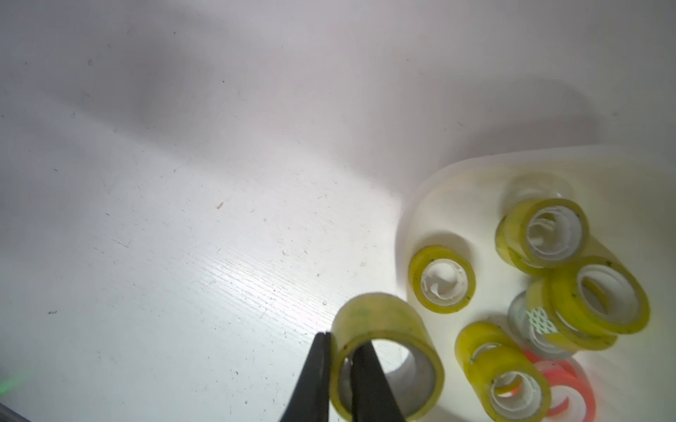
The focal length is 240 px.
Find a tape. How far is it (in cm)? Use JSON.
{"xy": [442, 280], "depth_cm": 20.0}
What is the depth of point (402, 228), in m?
0.20
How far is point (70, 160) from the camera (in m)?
0.22
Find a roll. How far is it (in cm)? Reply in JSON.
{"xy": [592, 277], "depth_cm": 16.2}
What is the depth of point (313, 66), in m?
0.20
